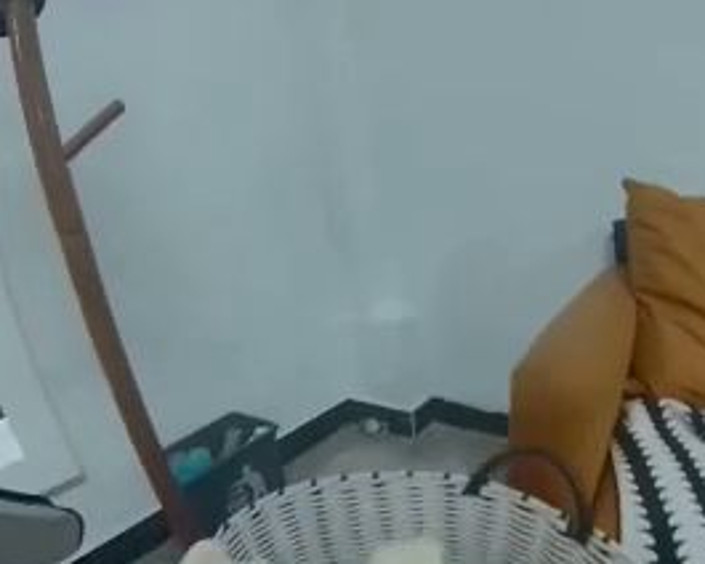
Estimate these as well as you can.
pixel (129, 224) vs pixel (272, 126) nearer: pixel (129, 224)
camera-nearest of pixel (450, 150) and pixel (594, 304): pixel (594, 304)
pixel (206, 65) camera distance (cm): 99.7
pixel (474, 243) depth value (cm): 103.6
